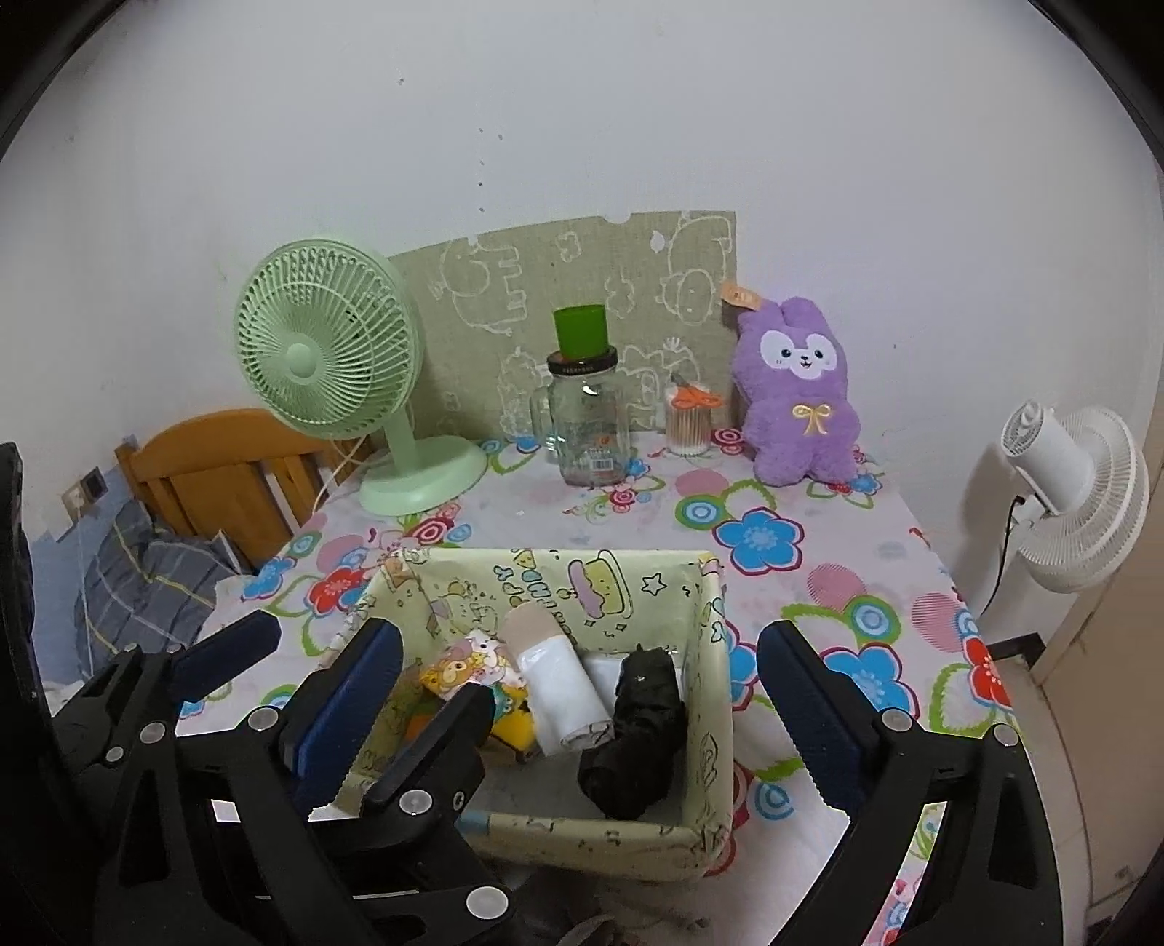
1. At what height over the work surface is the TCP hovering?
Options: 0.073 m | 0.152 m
0.152 m
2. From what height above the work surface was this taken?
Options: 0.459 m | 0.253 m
0.253 m
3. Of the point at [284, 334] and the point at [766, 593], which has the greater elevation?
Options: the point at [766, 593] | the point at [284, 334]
the point at [284, 334]
